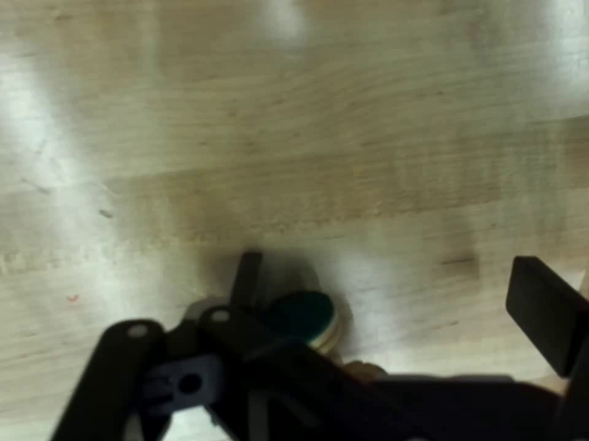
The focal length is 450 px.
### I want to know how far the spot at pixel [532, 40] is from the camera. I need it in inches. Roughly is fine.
6 in

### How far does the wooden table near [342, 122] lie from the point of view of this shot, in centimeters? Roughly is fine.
15 cm

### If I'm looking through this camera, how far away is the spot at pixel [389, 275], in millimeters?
163 mm

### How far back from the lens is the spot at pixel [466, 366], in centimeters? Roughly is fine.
18 cm

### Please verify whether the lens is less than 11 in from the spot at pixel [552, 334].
Yes

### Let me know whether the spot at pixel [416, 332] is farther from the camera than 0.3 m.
No

